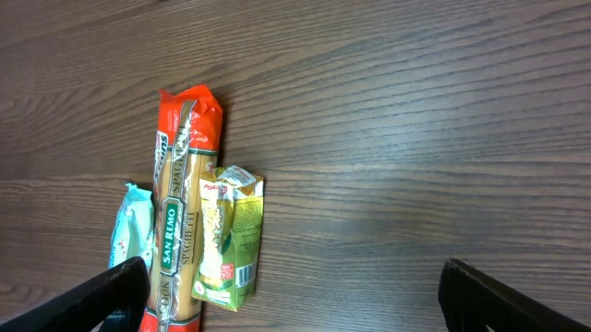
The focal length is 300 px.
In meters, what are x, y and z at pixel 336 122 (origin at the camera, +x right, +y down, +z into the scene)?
(0.043, -0.041, 0.293)

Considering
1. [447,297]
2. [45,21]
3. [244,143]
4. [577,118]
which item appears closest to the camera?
[447,297]

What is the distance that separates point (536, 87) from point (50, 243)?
60.3 centimetres

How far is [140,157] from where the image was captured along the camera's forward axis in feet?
1.223

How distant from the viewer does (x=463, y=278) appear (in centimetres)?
8.2

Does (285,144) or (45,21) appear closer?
(285,144)

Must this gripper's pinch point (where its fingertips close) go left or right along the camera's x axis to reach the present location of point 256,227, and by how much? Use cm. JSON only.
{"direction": "left", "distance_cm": 3.7}

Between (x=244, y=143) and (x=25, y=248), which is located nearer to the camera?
(x=244, y=143)

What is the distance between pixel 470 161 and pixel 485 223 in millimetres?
54

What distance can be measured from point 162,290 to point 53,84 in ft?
1.133

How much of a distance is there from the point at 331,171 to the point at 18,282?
50.5 cm

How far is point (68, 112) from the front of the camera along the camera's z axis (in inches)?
16.38

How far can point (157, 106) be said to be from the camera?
365 millimetres

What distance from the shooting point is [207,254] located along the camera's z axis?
27.9 cm

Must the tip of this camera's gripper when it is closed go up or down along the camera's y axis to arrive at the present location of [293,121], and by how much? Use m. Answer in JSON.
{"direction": "up", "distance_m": 0.079}

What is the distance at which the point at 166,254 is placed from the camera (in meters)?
0.305

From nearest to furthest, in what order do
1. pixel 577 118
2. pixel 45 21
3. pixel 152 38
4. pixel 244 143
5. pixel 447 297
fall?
pixel 447 297 → pixel 577 118 → pixel 244 143 → pixel 152 38 → pixel 45 21

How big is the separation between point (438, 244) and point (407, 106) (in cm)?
12.7

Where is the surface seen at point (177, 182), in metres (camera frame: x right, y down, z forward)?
(-0.117, 0.018, 0.305)

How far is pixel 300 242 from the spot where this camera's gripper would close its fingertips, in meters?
0.214

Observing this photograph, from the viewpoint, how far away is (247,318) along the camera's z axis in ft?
1.062

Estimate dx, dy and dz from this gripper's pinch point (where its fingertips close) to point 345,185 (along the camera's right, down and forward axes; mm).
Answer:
(51, -14, 195)

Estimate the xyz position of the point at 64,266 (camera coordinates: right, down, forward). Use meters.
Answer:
(-0.321, 0.143, 0.416)

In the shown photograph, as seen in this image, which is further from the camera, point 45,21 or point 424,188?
point 45,21

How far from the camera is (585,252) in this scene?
0.230 meters

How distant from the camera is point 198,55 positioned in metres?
0.346

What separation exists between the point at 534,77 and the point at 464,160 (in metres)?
0.084
